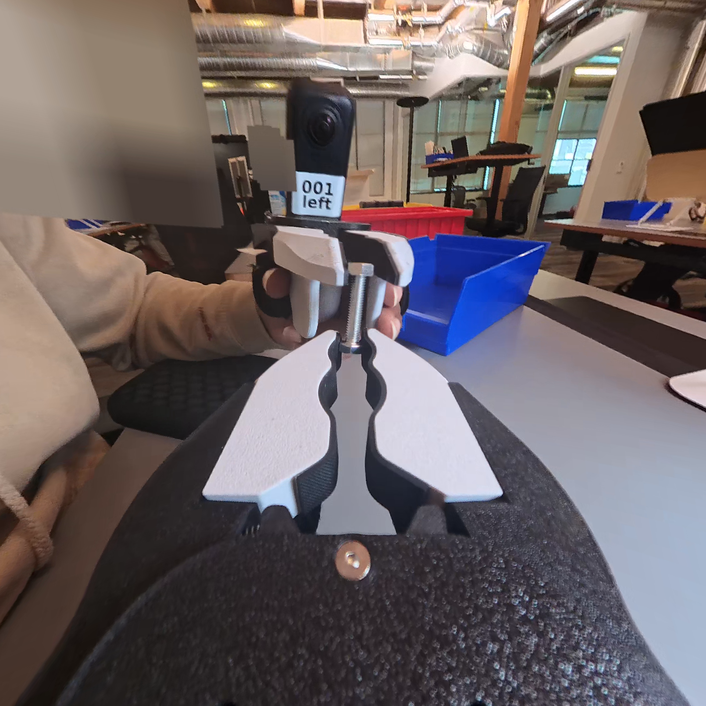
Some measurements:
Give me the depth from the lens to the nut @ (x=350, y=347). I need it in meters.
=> Depth: 0.119 meters.
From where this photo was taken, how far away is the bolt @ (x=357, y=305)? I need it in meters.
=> I'd estimate 0.114 meters.
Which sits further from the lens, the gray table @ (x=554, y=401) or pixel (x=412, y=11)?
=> Pixel (x=412, y=11), it's more distant.
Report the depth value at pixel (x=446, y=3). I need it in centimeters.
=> Close to 391.6 centimeters.
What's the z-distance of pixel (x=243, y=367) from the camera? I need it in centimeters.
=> The depth is 32.9 centimeters.
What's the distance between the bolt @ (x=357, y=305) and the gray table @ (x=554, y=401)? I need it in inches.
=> My estimate is 10.7 inches.
